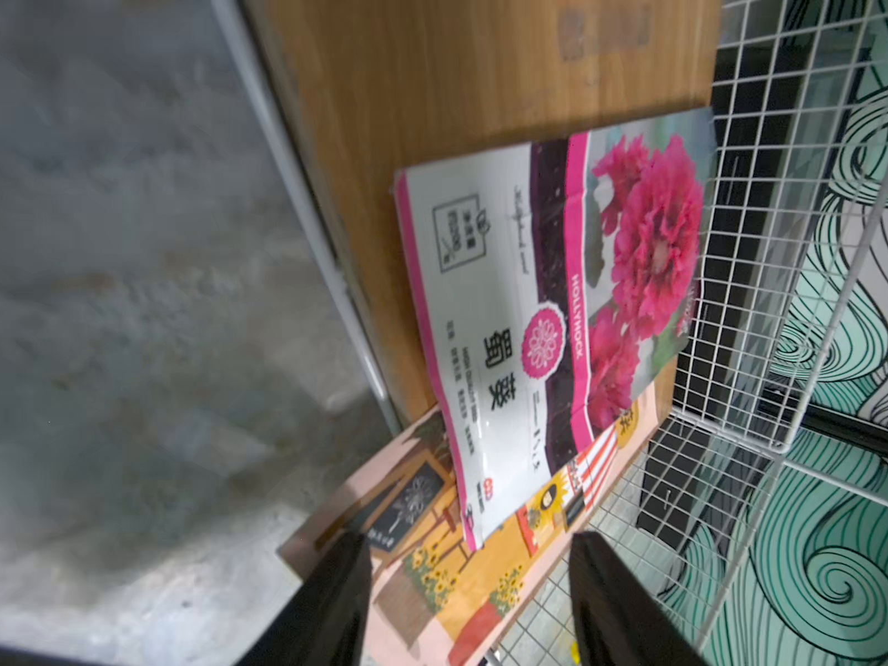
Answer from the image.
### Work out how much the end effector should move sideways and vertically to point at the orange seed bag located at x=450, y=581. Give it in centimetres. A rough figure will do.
1 to the left, 4 down

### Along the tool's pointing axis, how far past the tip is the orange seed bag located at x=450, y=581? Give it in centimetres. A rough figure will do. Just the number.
2

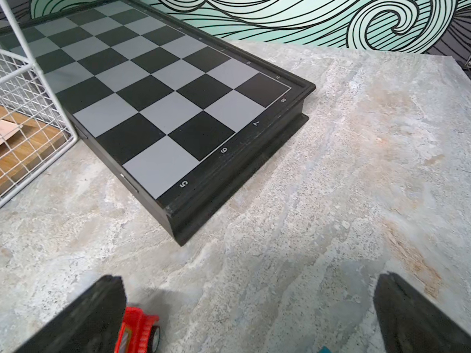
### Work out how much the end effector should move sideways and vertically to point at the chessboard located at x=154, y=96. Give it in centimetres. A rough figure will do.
9 to the left, 1 up

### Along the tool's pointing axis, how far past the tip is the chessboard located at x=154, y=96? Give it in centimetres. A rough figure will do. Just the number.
19

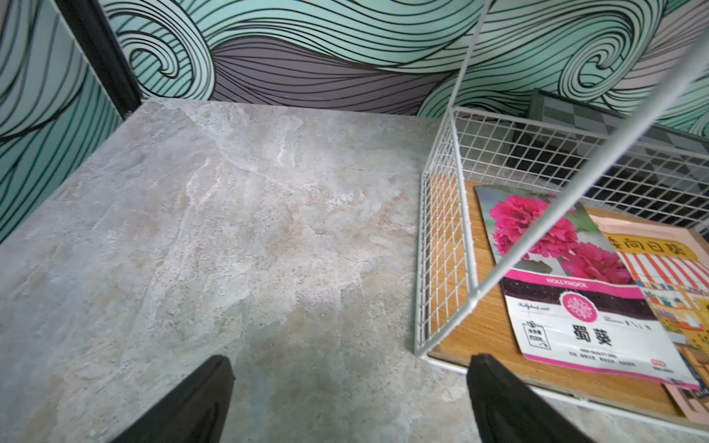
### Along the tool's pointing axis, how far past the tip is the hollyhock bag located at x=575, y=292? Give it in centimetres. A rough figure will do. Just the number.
10

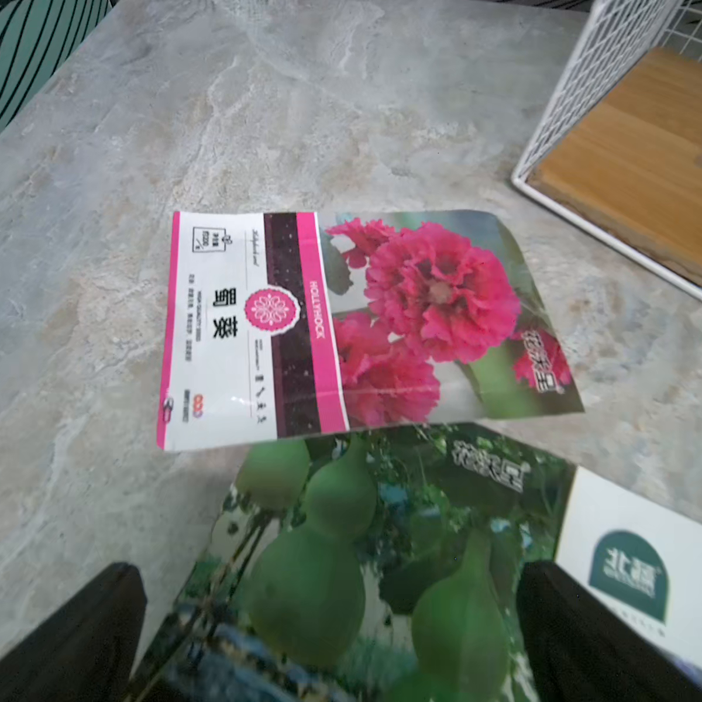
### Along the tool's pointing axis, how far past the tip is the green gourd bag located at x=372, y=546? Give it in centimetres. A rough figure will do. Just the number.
3

